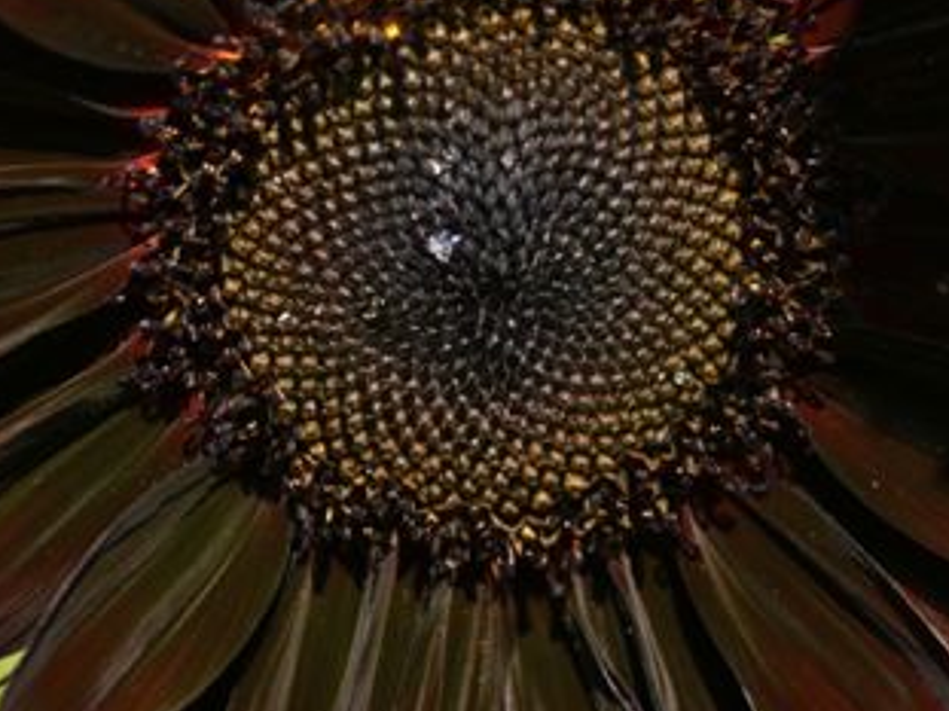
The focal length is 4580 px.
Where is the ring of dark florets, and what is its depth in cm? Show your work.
Pixel: (492, 233)
Edges: (157, 404), (810, 62)
Size in the image = sqrt((810 - 157)**2 + (404 - 62)**2) = 737 px
Real size ~ 4.9 cm
Distance = focal length * real size / size in the image = 4580 * 4.9 / 737 = 30.5 cm
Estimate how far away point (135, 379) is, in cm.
30.1
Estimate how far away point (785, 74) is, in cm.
30.5
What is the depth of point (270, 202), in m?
0.31
